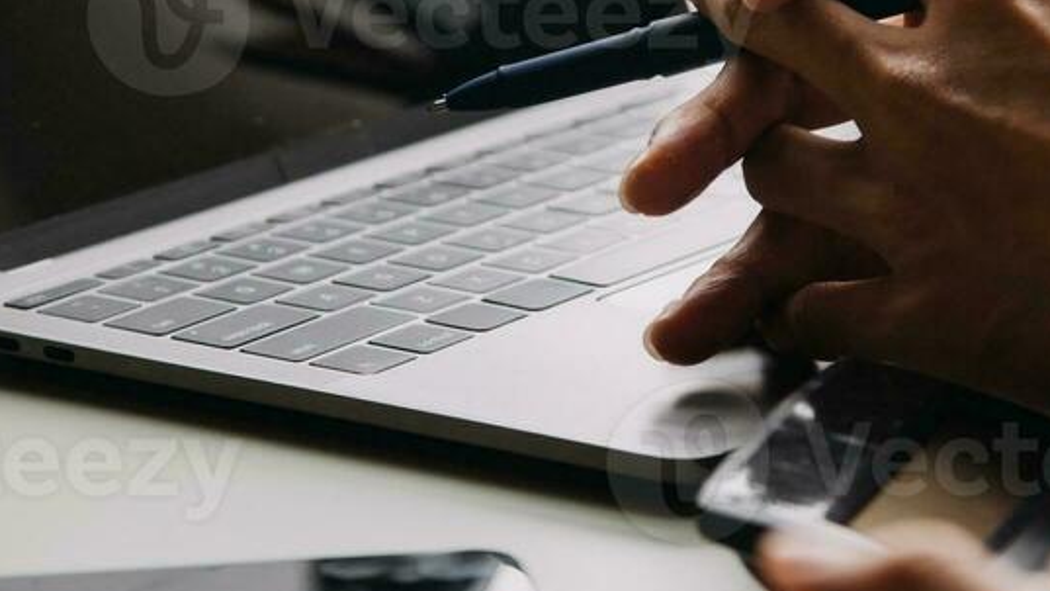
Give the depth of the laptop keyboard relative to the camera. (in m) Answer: 0.875 m
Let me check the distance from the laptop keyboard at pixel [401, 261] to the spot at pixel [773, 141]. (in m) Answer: 0.086 m
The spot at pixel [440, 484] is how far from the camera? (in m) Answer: 0.794 m
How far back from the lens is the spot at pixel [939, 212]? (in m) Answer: 0.824 m
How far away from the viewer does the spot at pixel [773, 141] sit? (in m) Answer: 0.855 m
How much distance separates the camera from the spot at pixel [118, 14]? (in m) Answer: 0.909 m
